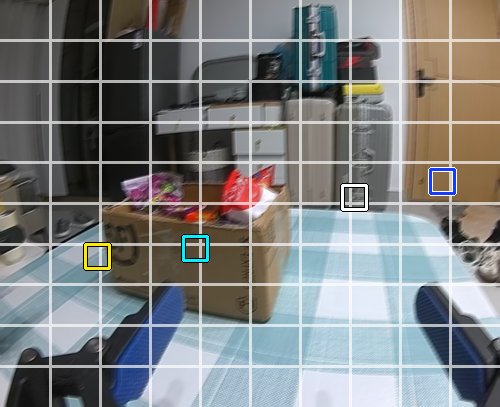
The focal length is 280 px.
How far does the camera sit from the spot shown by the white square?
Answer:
1.653 m
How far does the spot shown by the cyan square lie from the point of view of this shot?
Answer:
0.253 m
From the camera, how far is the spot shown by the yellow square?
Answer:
0.425 m
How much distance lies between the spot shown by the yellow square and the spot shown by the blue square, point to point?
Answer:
2.305 m
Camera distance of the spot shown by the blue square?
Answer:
1.863 m
